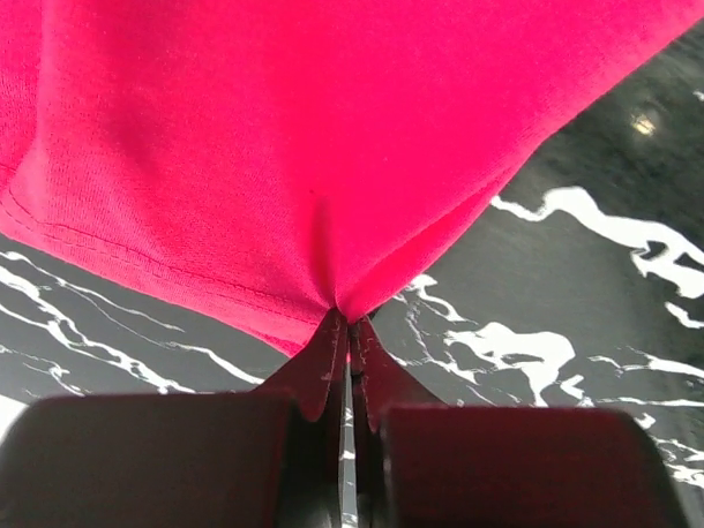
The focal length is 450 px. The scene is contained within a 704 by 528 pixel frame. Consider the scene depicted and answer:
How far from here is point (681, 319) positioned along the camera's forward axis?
125 mm

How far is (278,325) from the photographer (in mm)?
149

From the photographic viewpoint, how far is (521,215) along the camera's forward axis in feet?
0.365

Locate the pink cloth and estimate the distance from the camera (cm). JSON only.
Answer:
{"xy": [332, 122], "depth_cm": 10.3}

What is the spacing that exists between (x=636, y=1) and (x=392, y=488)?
88 mm

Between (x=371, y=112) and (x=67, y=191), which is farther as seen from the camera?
(x=67, y=191)

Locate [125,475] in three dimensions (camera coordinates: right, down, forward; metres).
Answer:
(-0.016, 0.015, 0.031)

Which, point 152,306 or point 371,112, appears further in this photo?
point 152,306

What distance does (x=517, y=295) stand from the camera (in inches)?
5.17

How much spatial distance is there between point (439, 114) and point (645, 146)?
1.73 inches

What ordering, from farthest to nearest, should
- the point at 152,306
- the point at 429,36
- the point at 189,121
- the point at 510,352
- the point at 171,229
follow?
the point at 152,306 > the point at 510,352 > the point at 171,229 > the point at 189,121 > the point at 429,36

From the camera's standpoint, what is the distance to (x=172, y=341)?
18.7cm

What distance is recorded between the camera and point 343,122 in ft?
0.336

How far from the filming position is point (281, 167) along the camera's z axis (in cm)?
11.3

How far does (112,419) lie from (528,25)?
8.9 cm

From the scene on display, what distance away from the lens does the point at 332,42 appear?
90mm

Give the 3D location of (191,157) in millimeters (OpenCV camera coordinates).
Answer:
(-41, -27, 116)

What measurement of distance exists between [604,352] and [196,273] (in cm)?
13.1
